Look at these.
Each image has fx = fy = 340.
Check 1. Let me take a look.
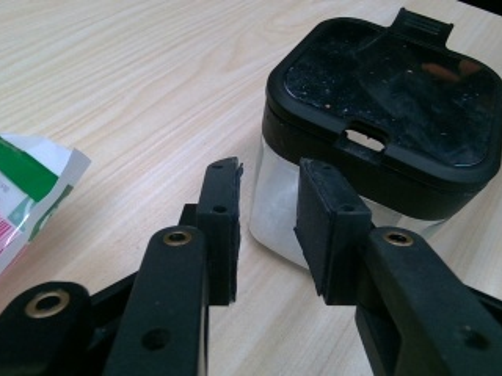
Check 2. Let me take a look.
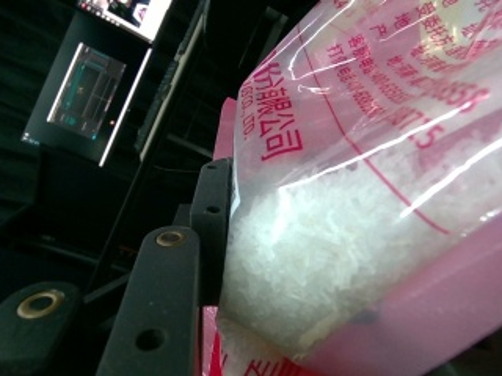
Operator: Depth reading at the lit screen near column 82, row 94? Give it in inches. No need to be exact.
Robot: 56 in
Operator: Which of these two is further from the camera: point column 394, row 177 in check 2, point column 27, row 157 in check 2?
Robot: point column 27, row 157 in check 2
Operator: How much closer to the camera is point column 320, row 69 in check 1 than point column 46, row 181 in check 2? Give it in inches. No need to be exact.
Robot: 56 in
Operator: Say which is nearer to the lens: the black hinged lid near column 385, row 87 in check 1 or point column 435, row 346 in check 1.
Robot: point column 435, row 346 in check 1
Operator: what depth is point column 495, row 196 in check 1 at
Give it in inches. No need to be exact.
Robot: 8 in
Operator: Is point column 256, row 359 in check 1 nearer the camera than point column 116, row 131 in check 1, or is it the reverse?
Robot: point column 256, row 359 in check 1
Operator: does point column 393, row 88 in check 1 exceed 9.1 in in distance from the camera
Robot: no
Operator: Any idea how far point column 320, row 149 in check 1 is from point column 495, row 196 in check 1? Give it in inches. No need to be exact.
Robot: 7 in
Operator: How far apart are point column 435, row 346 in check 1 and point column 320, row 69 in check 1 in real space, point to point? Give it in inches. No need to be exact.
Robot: 4 in
